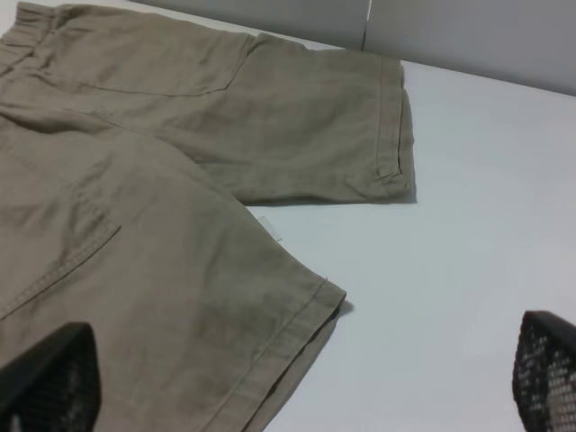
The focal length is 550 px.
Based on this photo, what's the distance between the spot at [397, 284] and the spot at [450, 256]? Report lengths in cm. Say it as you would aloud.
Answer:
six centimetres
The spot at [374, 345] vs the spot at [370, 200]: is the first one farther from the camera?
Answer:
nope
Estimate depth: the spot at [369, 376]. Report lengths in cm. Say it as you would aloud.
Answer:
forty centimetres
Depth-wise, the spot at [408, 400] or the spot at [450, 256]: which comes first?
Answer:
the spot at [408, 400]
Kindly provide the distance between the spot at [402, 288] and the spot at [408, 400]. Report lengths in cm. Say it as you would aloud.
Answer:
nine centimetres
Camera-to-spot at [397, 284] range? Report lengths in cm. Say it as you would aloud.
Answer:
forty-five centimetres
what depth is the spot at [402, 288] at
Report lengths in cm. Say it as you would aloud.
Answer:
forty-five centimetres
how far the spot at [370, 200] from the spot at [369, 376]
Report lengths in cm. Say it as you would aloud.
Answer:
seventeen centimetres
